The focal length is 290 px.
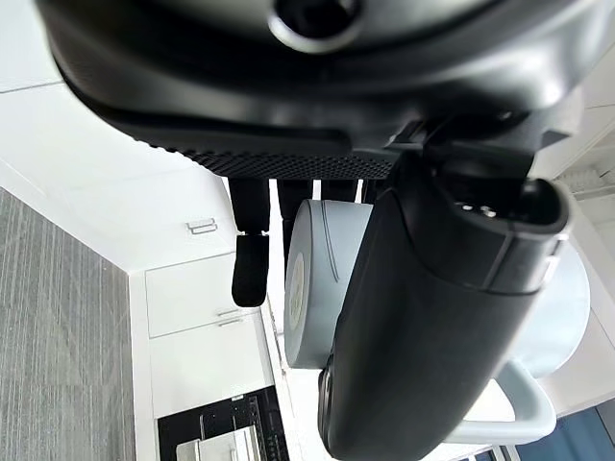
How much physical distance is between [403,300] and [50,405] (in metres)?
1.534

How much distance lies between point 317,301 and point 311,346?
19 millimetres

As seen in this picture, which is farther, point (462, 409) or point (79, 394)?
point (79, 394)

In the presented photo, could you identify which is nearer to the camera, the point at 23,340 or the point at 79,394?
the point at 23,340

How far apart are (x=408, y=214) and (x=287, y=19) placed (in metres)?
0.040

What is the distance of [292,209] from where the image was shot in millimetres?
140

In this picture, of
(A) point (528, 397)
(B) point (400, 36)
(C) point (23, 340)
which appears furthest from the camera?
(C) point (23, 340)

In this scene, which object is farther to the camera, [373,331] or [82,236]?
[82,236]

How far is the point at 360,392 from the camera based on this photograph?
79 millimetres

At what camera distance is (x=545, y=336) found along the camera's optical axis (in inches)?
4.83

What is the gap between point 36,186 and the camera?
99.4 centimetres

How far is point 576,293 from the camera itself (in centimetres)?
12.2

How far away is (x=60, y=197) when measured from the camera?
1069 mm

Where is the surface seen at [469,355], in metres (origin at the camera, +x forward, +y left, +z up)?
(0.062, -0.031, -0.024)

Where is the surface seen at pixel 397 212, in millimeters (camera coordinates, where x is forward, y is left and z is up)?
(63, -16, 6)

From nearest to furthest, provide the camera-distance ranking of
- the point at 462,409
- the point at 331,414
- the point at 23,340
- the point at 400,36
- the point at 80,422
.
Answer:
1. the point at 400,36
2. the point at 462,409
3. the point at 331,414
4. the point at 23,340
5. the point at 80,422

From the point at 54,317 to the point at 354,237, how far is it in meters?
1.553

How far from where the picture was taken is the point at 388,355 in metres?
0.070

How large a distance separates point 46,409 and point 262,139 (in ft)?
4.969

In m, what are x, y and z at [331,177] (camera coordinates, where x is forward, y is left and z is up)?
(0.094, -0.003, 0.021)

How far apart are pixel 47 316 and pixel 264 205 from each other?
1.483 m

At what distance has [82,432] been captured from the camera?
117.1cm

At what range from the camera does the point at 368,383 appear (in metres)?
0.076
